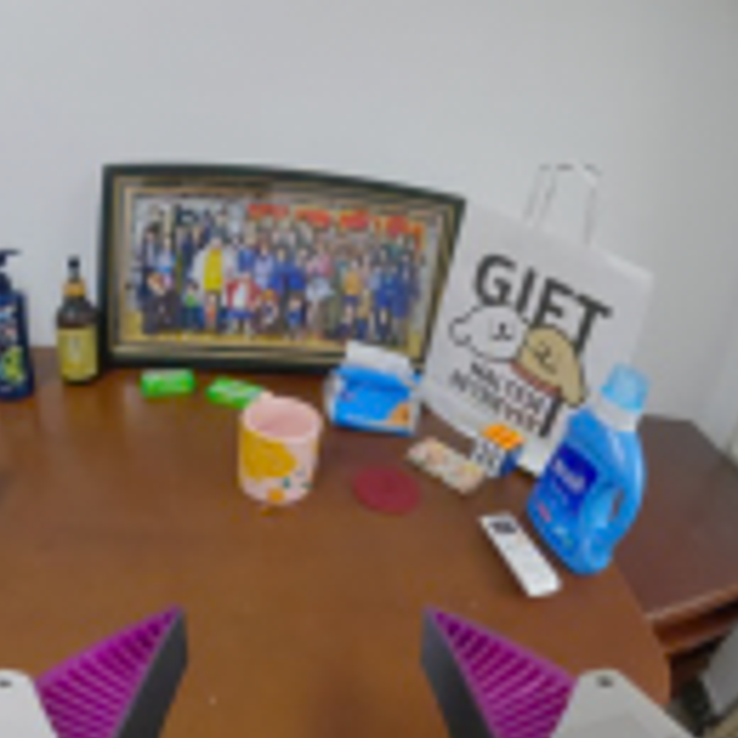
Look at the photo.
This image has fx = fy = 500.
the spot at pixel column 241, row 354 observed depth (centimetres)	83.3
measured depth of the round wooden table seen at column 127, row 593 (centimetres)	40.2
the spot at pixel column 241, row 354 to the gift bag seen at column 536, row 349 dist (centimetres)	48.2
